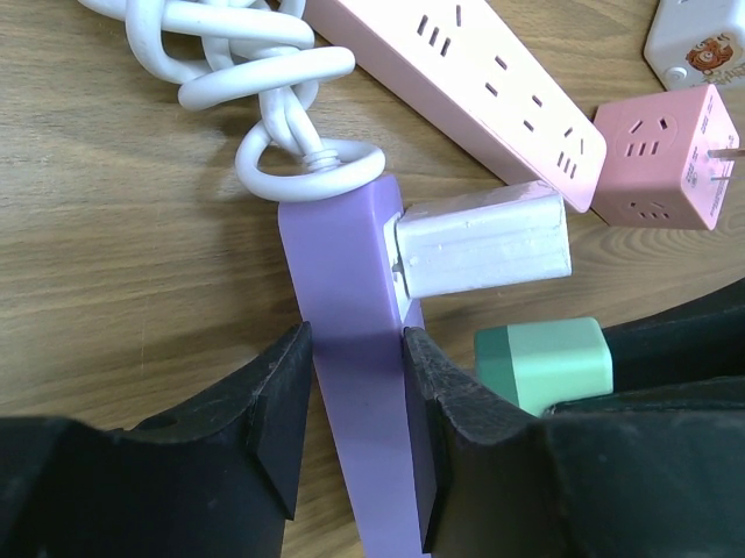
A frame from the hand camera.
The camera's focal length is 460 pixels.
Q1. Looking from the camera, where would a wedge on the pink power strip stop it from drifting sideways into the pink cube adapter, left or right?
A1. right

Q2. Which way, left or right in the image, would the pink cube adapter be shoved if the pink power strip were pushed straight into it?
A2. right

Q3. If this picture were rotated 90 degrees counterclockwise, which of the pink power strip or the pink cube adapter would be further left?
A3. the pink power strip

